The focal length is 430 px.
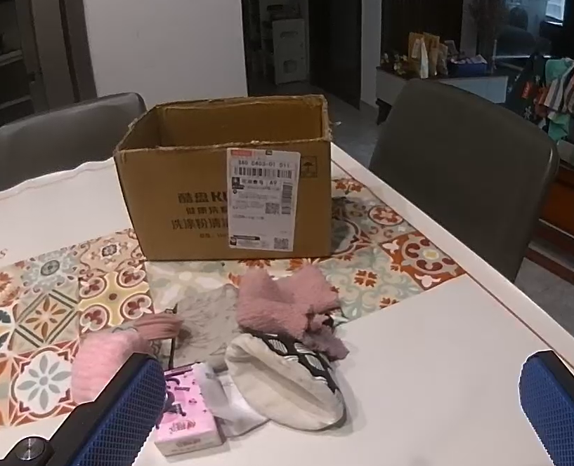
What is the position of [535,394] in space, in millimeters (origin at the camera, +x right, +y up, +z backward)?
(62, -42, -91)

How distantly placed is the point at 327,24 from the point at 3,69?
8.681 ft

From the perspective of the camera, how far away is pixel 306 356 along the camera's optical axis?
0.32m

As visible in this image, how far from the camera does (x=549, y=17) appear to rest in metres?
2.71

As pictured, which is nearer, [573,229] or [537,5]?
[573,229]

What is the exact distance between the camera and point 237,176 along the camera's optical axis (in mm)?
435

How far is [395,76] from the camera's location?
239.8 cm

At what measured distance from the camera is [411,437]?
11.85 inches

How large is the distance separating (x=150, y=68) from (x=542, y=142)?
1.39 metres

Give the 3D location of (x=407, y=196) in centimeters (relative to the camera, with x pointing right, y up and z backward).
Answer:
(18.9, 5.8, -66.1)

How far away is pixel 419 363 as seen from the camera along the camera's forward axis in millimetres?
361

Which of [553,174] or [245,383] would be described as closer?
[245,383]

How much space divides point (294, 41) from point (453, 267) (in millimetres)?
3507

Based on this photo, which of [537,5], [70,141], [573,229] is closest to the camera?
[70,141]

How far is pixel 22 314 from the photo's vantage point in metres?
0.45

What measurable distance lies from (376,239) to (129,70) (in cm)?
129.5

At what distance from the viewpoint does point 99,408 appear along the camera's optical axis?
86 mm

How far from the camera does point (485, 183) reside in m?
0.53

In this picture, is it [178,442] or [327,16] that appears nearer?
[178,442]

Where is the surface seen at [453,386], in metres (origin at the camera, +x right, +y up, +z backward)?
(0.140, -0.133, -0.336)

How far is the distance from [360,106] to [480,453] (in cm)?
297.7

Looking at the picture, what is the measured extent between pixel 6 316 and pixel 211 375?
0.30 metres

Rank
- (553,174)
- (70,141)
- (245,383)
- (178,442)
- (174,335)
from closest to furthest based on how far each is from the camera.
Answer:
(178,442) < (245,383) < (174,335) < (553,174) < (70,141)
